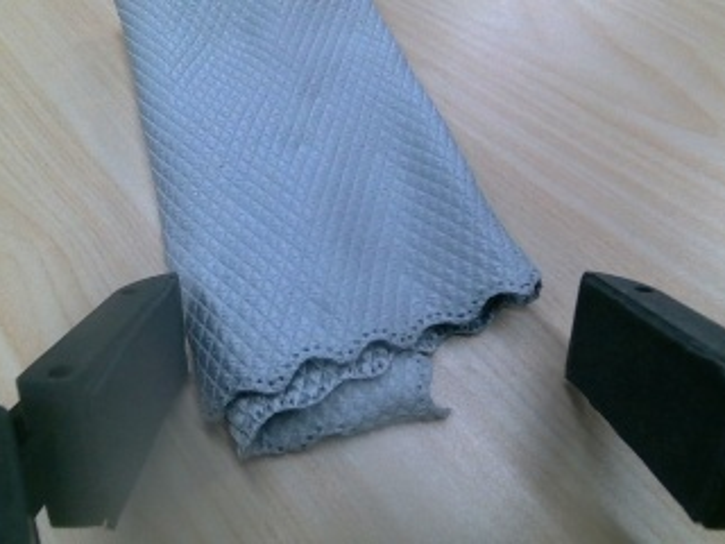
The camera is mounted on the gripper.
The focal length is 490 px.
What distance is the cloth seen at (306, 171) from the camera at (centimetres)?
Roughly 11.5 centimetres
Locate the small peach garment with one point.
Not in the image
